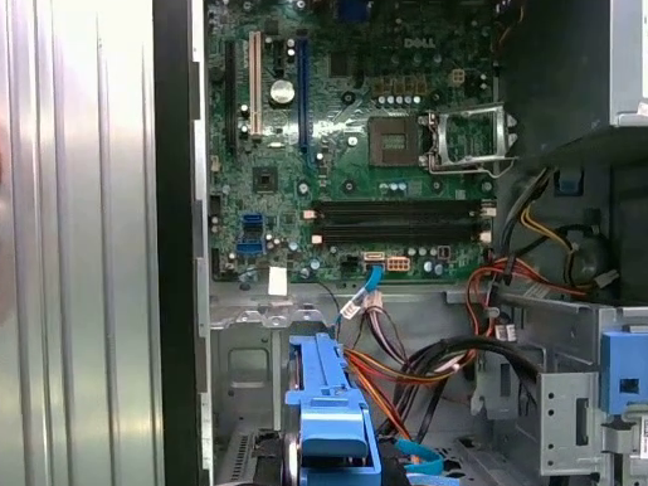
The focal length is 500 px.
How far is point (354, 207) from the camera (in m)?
0.42
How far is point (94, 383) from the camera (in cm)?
44.9
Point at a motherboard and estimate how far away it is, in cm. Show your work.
Position in the image: (331, 91)
Edge pixels: (351, 1), (351, 278)
Apparent span = 278 − 1 = 277 px
Actual span ≈ 23.4 cm
Distance from the camera = focal length × actual span ÷ apparent span = 500 × 23.4 ÷ 277 = 42.2 cm
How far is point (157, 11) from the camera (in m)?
0.27
